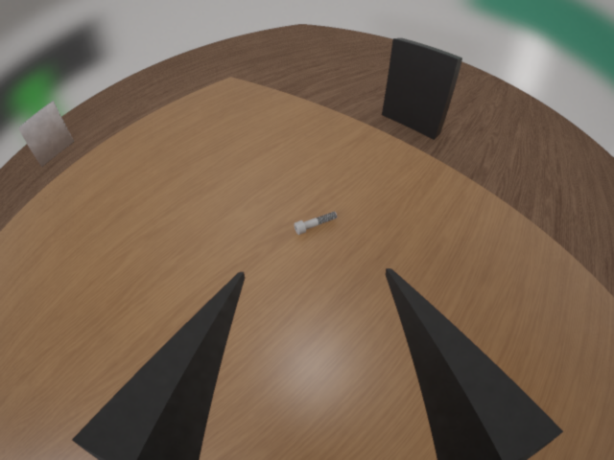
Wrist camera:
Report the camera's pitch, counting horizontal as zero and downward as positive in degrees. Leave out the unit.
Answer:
53
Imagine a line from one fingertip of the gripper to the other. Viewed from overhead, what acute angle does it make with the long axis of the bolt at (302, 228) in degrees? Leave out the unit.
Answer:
24
